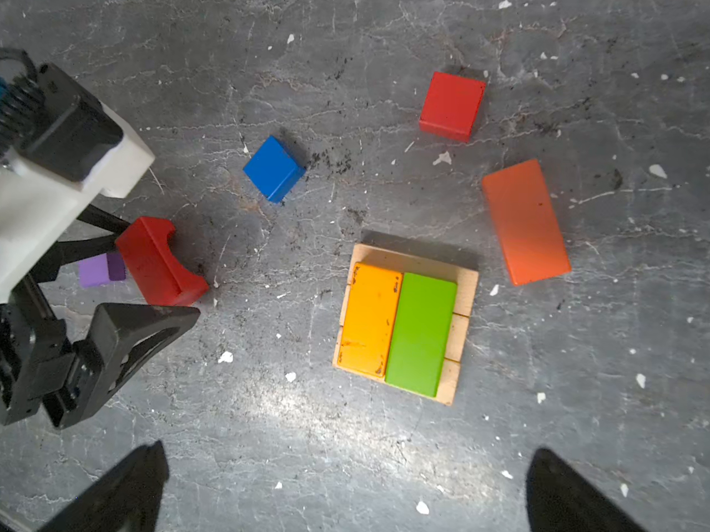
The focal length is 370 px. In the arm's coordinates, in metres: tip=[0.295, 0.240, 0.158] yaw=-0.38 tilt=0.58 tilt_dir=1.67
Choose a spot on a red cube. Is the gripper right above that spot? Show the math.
Red cube: pixel (454, 94)
Where the gripper would land: (402, 356)
Error right in the picture ≈ 0.031 m
Error up in the picture ≈ 0.139 m
Picture right, in the arm's axes = (cos(yaw), sin(yaw)) = (cos(-0.38), sin(-0.38)) = (0.929, -0.371)
Picture up, in the arm's axes = (-sin(yaw), cos(yaw)) = (0.371, 0.929)
Move = error right * picture right + error up * picture up = 0.031 * (0.929, -0.371) + 0.139 * (0.371, 0.929) = (0.080, 0.118) m
New position = tip + move = (0.295, 0.240) + (0.080, 0.118) = (0.375, 0.358) m
Length of the move = sqrt(0.080^2 + 0.118^2) = 0.143 m
Lined up (within 0.02 m)? 0.143 >= 0.02, so no
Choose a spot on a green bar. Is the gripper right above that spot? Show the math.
Green bar: pixel (428, 295)
Where the gripper would land: (402, 356)
Error right in the picture ≈ 0.015 m
Error up in the picture ≈ 0.032 m
Picture right, in the arm's axes = (cos(yaw), sin(yaw)) = (cos(-0.38), sin(-0.38)) = (0.929, -0.371)
Picture up, in the arm's axes = (-sin(yaw), cos(yaw)) = (0.371, 0.929)
Move = error right * picture right + error up * picture up = 0.015 * (0.929, -0.371) + 0.032 * (0.371, 0.929) = (0.026, 0.024) m
New position = tip + move = (0.295, 0.240) + (0.026, 0.024) = (0.321, 0.264) m
Length of the move = sqrt(0.026^2 + 0.024^2) = 0.035 m
Lined up (within 0.02 m)? 0.035 >= 0.02, so no
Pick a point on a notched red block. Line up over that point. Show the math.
Notched red block: pixel (169, 286)
Where the gripper would land: (402, 356)
Error right in the picture ≈ -0.154 m
Error up in the picture ≈ 0.035 m
Picture right, in the arm's axes = (cos(yaw), sin(yaw)) = (cos(-0.38), sin(-0.38)) = (0.929, -0.371)
Picture up, in the arm's axes = (-sin(yaw), cos(yaw)) = (0.371, 0.929)
Move = error right * picture right + error up * picture up = -0.154 * (0.929, -0.371) + 0.035 * (0.371, 0.929) = (-0.130, 0.090) m
New position = tip + move = (0.295, 0.240) + (-0.130, 0.090) = (0.165, 0.330) m
Length of the move = sqrt((-0.130)^2 + 0.090^2) = 0.158 m
Lined up before moving (within 0.02 m)? 0.158 >= 0.02, so no
